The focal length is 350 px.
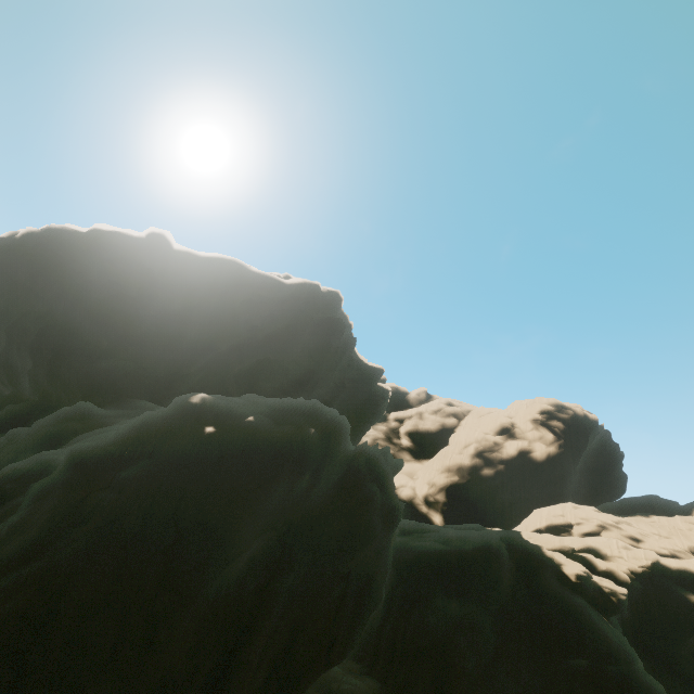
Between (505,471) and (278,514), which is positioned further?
(505,471)

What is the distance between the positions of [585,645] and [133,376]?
3300 centimetres

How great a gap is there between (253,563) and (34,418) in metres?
23.6

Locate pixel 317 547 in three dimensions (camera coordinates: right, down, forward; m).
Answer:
(-1.22, 8.18, 14.20)

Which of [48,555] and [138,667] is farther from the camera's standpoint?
[138,667]

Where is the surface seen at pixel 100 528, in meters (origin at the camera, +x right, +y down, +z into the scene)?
(-7.11, 5.23, 10.00)

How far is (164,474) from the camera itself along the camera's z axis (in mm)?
11648

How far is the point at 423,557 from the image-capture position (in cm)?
1819

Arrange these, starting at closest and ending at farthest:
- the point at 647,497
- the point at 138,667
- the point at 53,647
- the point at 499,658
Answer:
the point at 53,647 < the point at 138,667 < the point at 499,658 < the point at 647,497

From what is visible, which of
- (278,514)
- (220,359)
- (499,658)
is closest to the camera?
(278,514)

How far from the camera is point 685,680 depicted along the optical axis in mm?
22422

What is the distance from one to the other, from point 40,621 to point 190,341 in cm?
2517

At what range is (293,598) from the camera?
505 inches

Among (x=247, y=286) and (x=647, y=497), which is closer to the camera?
(x=247, y=286)

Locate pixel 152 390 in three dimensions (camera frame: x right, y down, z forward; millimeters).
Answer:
(-16118, 3637, 28734)

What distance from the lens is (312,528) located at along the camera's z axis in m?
15.0

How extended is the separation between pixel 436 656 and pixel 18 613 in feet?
49.9

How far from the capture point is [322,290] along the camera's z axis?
4278cm

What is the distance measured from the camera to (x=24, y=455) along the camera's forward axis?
17906 mm

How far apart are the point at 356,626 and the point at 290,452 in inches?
271

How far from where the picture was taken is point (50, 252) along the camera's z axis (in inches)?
1183

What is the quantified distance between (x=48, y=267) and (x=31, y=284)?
74.1 inches

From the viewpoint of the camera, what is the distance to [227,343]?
31.7m
